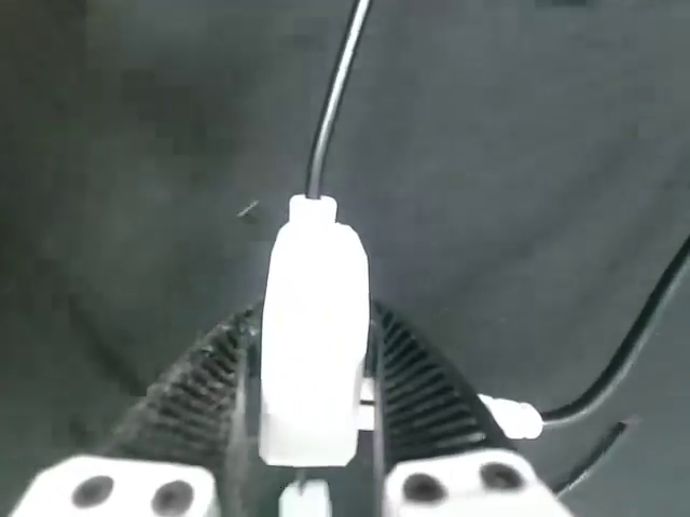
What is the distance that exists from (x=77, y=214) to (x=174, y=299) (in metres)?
0.046

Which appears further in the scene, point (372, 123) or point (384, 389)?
point (372, 123)

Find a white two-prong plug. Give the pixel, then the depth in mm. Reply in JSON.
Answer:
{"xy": [314, 367], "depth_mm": 115}

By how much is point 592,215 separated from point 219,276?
15.1 centimetres

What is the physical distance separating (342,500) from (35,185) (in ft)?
0.629

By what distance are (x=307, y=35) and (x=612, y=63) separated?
4.36 inches

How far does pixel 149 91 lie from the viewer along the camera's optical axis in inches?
6.36

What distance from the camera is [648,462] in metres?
0.258

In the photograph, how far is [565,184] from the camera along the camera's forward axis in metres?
0.193

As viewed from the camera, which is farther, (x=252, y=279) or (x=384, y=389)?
(x=252, y=279)

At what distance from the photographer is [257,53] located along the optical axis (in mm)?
161

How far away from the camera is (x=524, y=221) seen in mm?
197

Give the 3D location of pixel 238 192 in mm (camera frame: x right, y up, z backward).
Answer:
(-36, 21, -177)

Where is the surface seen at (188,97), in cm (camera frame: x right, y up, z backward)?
(-5.0, 5.1, -16.4)

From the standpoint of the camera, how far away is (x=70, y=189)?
16.9cm

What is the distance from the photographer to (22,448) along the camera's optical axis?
20.5 cm

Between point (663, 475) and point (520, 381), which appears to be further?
point (663, 475)

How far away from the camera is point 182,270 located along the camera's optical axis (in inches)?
7.30
